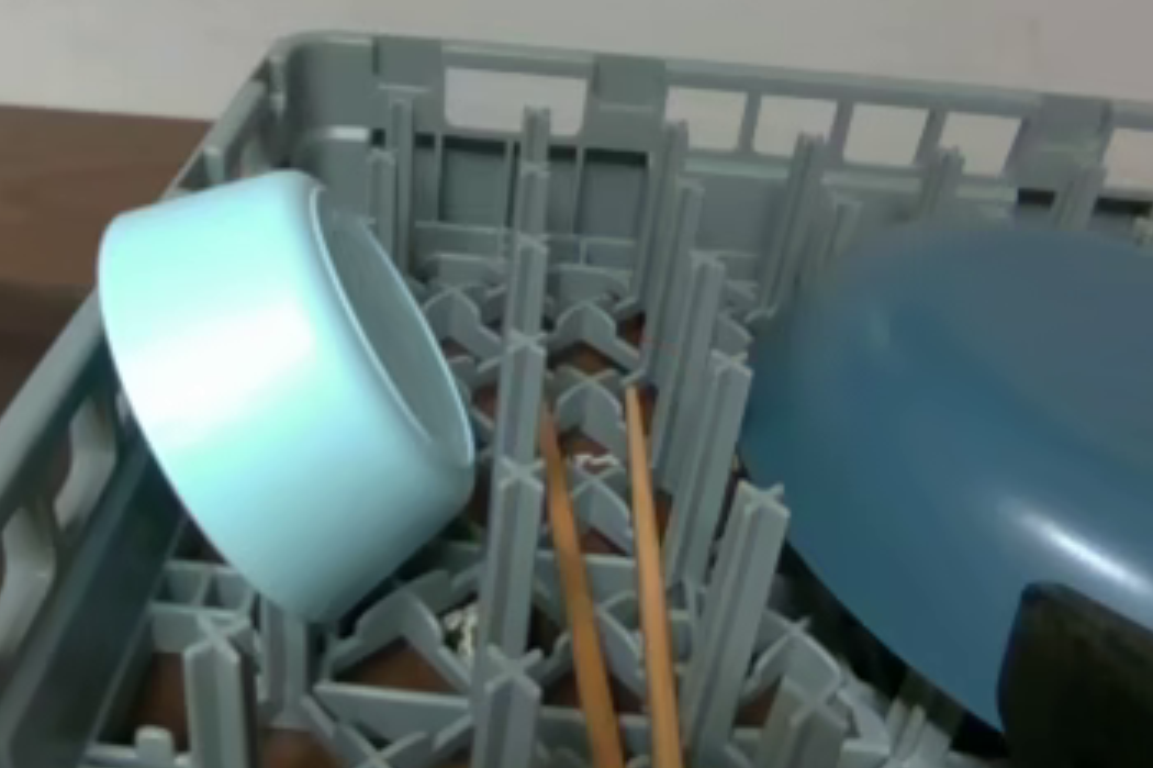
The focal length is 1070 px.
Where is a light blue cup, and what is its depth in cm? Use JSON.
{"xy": [281, 364], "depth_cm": 23.1}
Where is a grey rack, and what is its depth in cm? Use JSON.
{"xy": [581, 199], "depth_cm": 48.1}
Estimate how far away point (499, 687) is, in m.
0.186
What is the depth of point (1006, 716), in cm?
8.3
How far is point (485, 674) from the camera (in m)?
0.265
